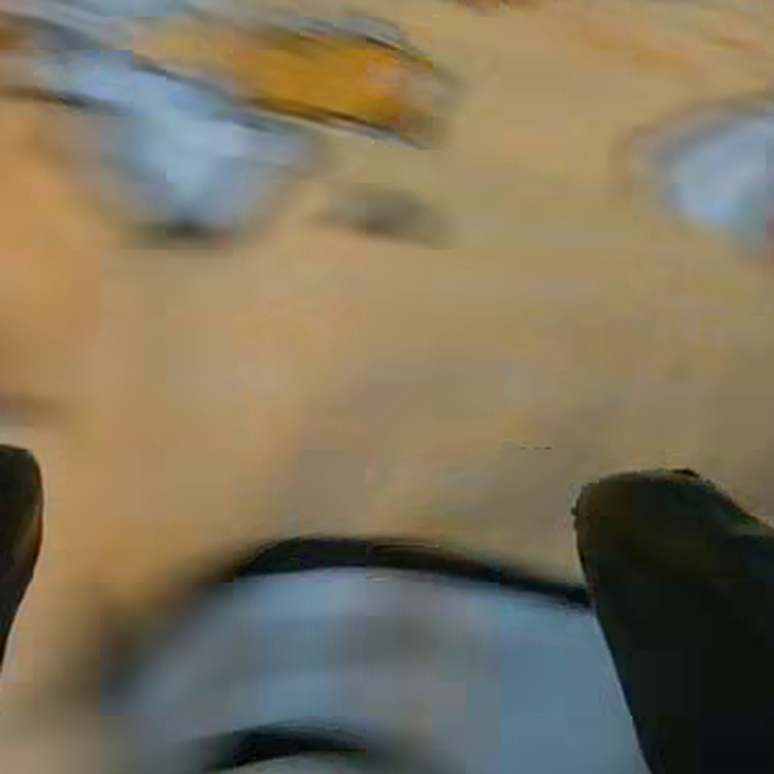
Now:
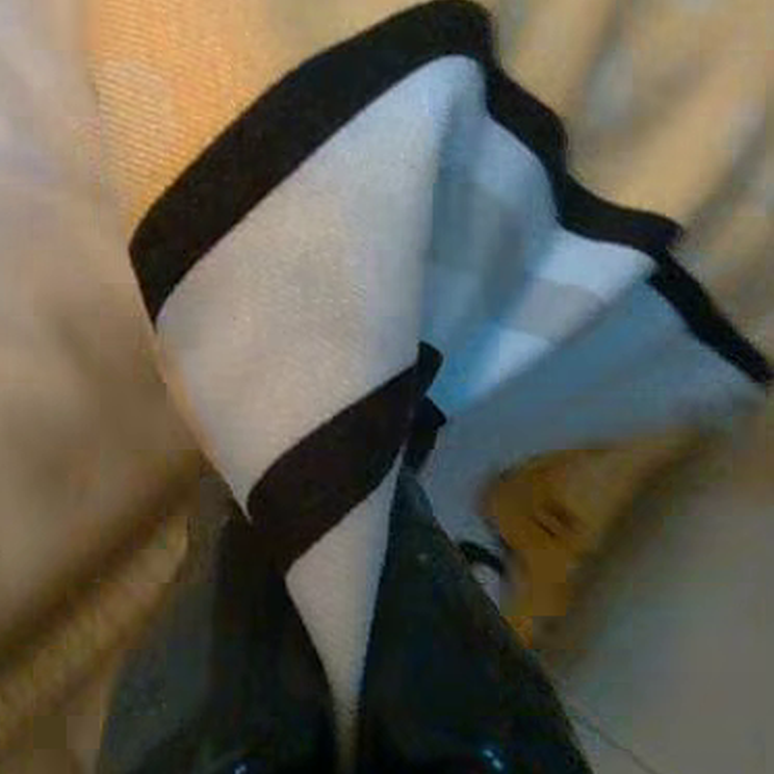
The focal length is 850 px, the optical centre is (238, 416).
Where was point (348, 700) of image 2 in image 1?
moved
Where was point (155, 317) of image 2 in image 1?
moved
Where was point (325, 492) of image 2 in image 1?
moved
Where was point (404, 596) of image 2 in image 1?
on the gripper
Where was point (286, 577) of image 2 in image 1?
moved
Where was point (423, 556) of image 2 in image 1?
on the gripper
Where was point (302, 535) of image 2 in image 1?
moved
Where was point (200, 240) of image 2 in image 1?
moved
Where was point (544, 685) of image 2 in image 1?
on the gripper
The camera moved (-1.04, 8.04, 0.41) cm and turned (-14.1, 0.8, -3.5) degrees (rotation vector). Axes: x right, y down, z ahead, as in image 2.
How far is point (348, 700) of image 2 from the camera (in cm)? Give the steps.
In image 1: it moved, so can't triangulate
Depth by eye ≈ 6.3 cm
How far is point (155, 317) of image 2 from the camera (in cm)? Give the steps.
In image 1: it moved, so can't triangulate
Depth by eye ≈ 6.9 cm
